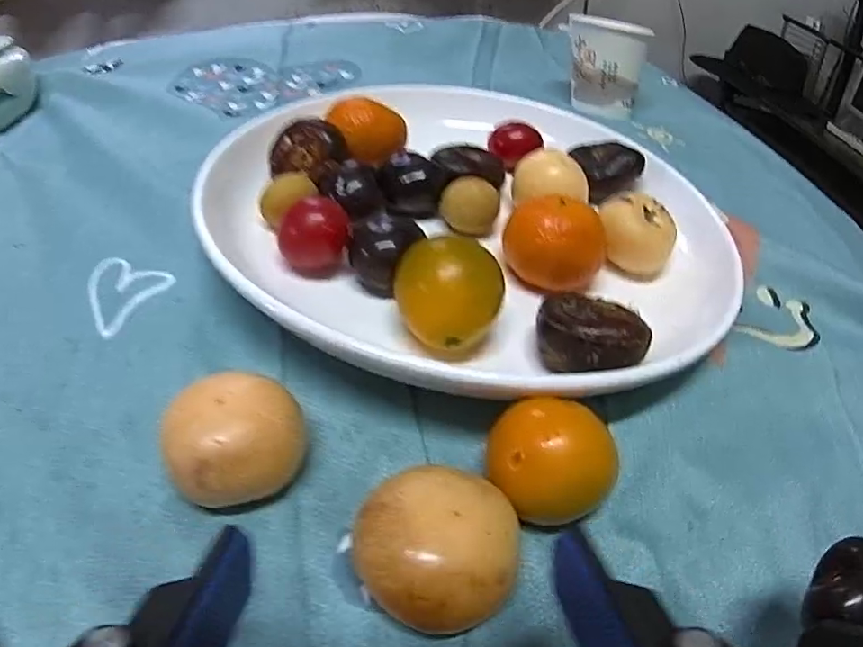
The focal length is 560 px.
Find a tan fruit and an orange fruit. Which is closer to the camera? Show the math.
Tan fruit: at (434, 548), depth ≈ 12.7 cm
Orange fruit: at (551, 460), depth ≈ 14.8 cm
Comparison: 12.7 < 14.8
Closer to the camera: tan fruit
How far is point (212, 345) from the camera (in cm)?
20.3
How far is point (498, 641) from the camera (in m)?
0.140
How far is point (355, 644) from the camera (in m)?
0.138
